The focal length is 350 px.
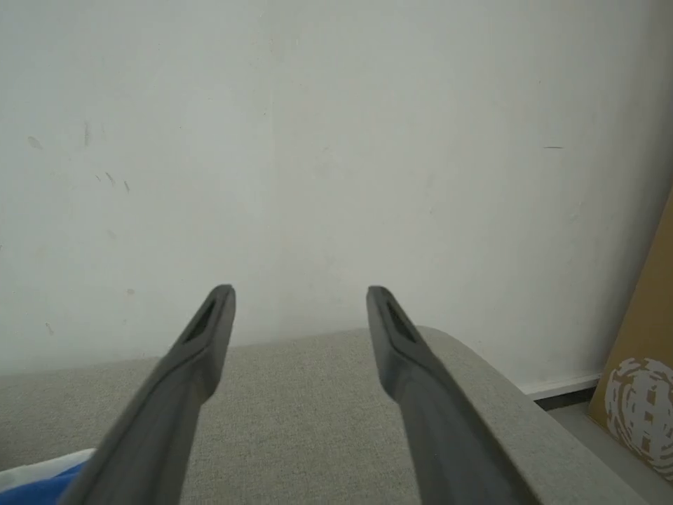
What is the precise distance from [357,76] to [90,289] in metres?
0.476

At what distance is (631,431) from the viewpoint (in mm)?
668

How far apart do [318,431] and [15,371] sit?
1.641 feet

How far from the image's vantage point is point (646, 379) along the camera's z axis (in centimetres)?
63.9

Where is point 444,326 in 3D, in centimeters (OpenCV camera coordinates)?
(19.4, 13.6, 65.5)

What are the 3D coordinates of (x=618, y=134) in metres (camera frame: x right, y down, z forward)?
(0.472, -0.198, 0.611)

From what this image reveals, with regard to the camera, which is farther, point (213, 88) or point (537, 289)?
point (537, 289)

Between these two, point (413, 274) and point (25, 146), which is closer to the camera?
point (25, 146)

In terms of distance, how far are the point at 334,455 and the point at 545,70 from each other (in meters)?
0.590

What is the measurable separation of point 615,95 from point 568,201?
0.178 m

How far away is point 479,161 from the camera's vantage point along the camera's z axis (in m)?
0.558

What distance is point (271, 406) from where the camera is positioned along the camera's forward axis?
0.325 m

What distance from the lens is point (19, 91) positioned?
358 millimetres

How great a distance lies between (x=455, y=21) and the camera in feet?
1.554

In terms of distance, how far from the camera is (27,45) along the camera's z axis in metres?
0.346

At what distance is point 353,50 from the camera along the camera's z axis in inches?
17.76

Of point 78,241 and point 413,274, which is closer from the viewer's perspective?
point 78,241
